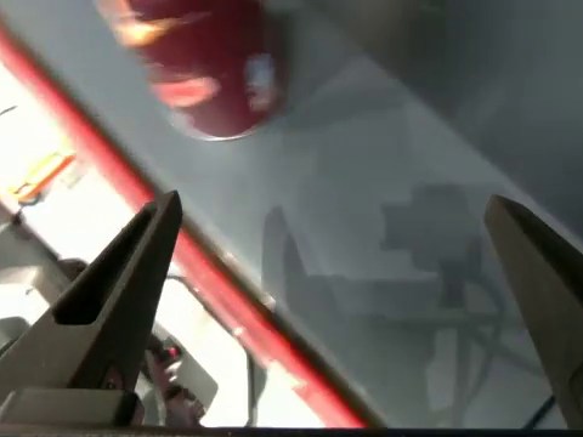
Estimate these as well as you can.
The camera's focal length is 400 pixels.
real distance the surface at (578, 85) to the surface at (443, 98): 8.2cm
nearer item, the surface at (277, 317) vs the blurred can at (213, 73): the blurred can at (213, 73)
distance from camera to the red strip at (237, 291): 20.2cm
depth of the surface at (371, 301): 20.0cm
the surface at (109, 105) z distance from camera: 22.7cm
